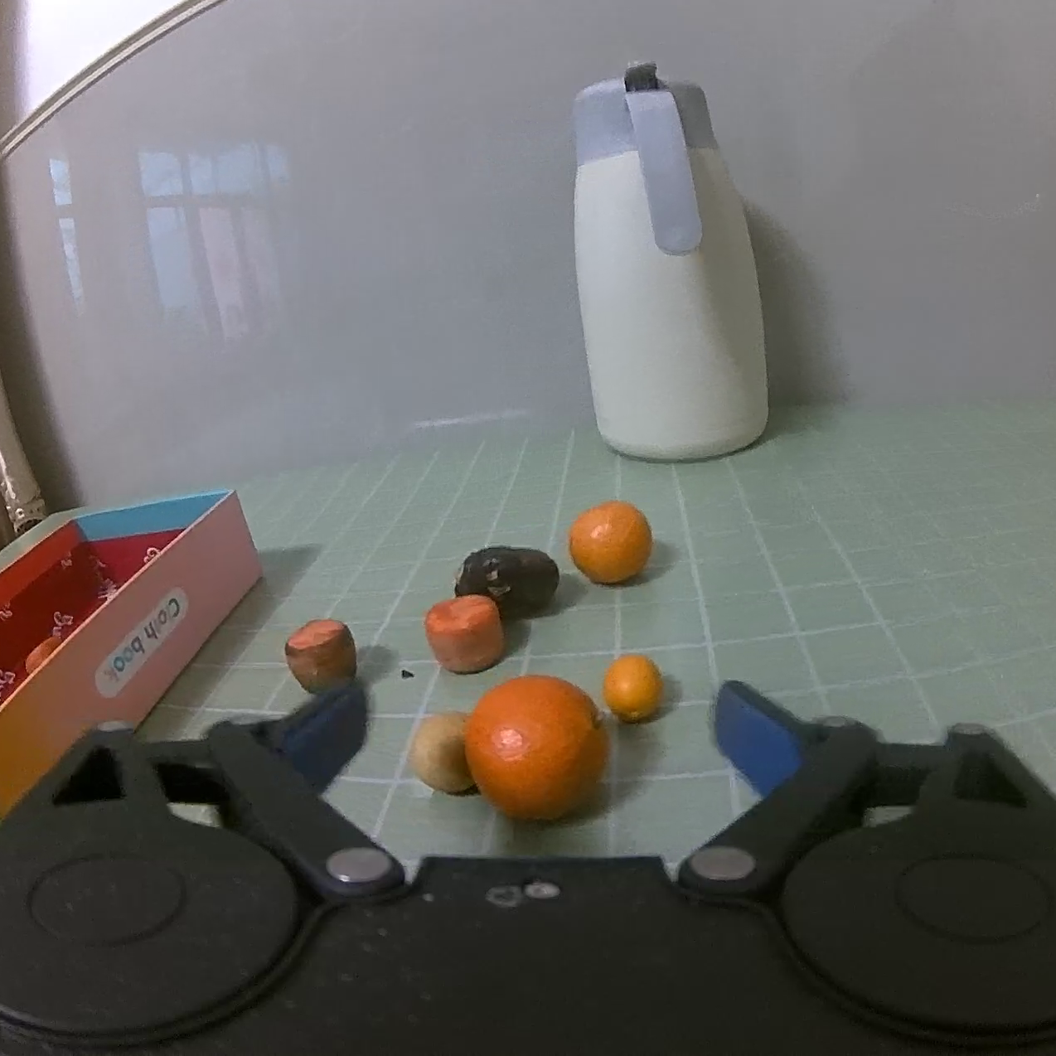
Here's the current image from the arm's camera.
The dark brown fruit near column 518, row 578 — how long is it? (in inches) Return JSON. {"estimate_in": 1.6}
How wide must the gripper open to fit around the dark brown fruit near column 518, row 578? (in inches) Return JSON. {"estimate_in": 1.0}
Teleop here, how wide is the orange near column 537, row 743 so I can set the jaws? (in inches) Return JSON. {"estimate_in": 1.5}
For the log: distance between the orange near column 537, row 743 and the white thermos jug near column 666, row 268? (in inches) Return JSON. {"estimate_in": 11.7}
